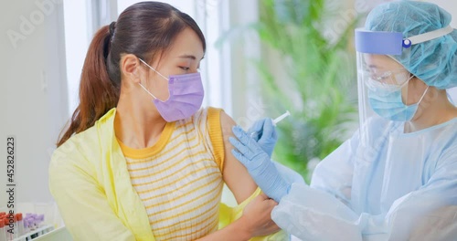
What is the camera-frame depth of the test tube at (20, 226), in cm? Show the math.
Edge pixels: (19, 212), (21, 235)
True span across the line of sight ≈ 6.9 cm
Apparent span = sqrt((21 - 19)^2 + (235 - 212)^2) = 23 px
Focal length ≈ 650 px
Distance from the camera = focal length * true span / apparent span = 650 * 6.9 / 23 = 195.0 cm
